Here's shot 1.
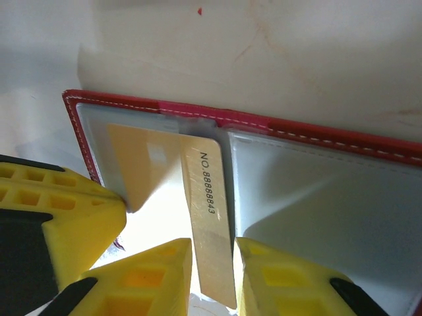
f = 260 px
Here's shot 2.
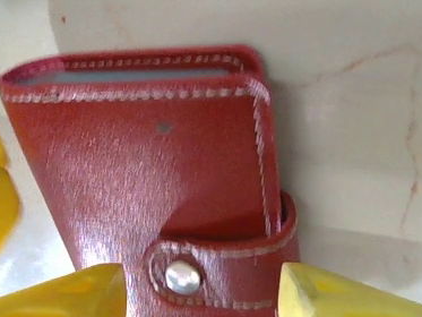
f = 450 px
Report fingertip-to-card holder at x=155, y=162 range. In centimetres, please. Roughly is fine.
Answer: 3 centimetres.
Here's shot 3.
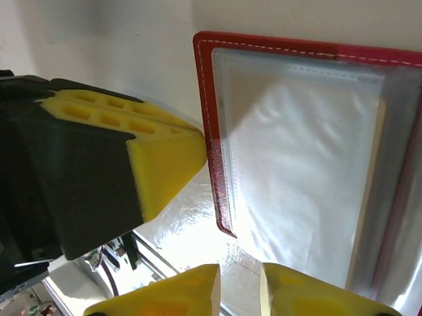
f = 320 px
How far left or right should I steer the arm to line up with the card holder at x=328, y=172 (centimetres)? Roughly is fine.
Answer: Right by 3 centimetres.
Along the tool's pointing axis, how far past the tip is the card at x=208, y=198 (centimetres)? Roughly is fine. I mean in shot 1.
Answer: 1 centimetre.
